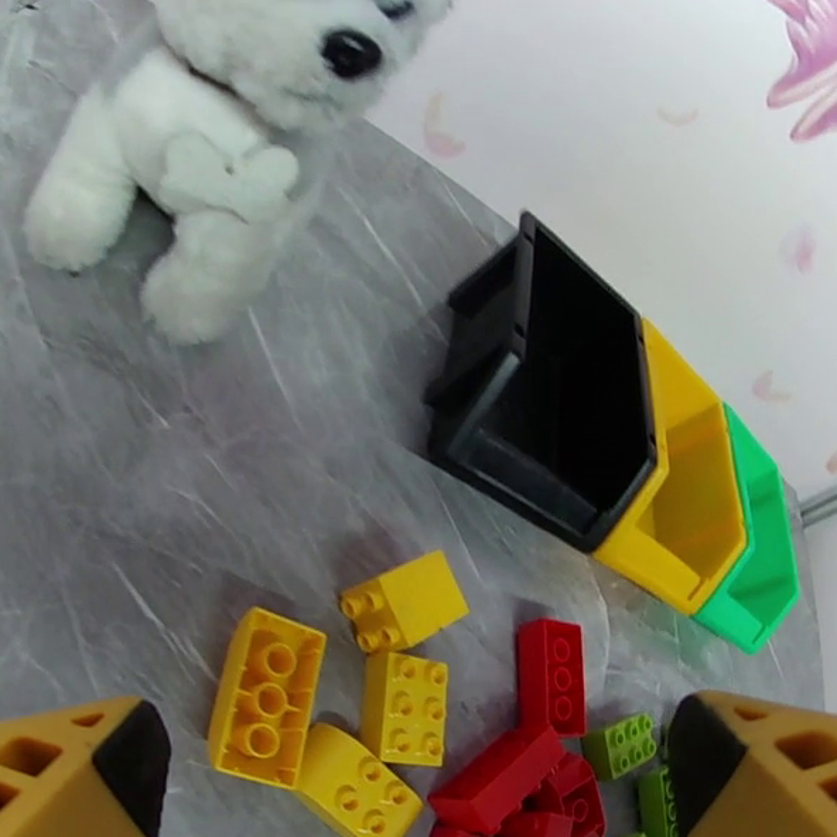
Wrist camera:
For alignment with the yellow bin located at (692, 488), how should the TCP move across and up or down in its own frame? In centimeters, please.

The sideways and vertical offset from the gripper's axis to the yellow bin located at (692, 488) is 21.2 centimeters right and 14.6 centimeters down.

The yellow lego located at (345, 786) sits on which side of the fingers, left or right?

Looks like left.

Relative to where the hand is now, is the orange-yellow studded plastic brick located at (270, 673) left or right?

left

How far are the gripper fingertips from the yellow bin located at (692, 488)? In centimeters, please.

Around 40.2 centimeters to the yellow bin located at (692, 488).

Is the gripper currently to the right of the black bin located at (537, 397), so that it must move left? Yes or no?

No

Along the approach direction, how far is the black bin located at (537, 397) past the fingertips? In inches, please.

12.7 inches or so.

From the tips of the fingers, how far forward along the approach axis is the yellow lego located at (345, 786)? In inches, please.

2.2 inches more.

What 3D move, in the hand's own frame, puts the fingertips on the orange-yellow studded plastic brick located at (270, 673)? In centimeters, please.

The fingertips will meet the orange-yellow studded plastic brick located at (270, 673) after a gripper-frame move of 5.7 centimeters left, 8.2 centimeters down and 8.2 centimeters forward.

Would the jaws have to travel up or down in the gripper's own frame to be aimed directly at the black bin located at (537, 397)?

In the gripper's own frame, the vertical direction toward the black bin located at (537, 397) is down.

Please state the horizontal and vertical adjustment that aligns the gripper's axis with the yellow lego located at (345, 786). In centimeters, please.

The sideways and vertical offset from the gripper's axis to the yellow lego located at (345, 786) is 3.1 centimeters left and 12.2 centimeters down.

